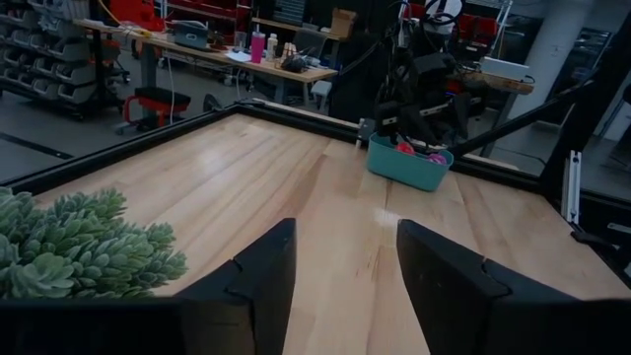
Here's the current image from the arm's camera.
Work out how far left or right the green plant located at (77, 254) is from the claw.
11 centimetres to the left or so.

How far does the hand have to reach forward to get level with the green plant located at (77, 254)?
Roughly 2 centimetres.

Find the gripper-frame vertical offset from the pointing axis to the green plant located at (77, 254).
It's 2 centimetres down in the gripper's frame.

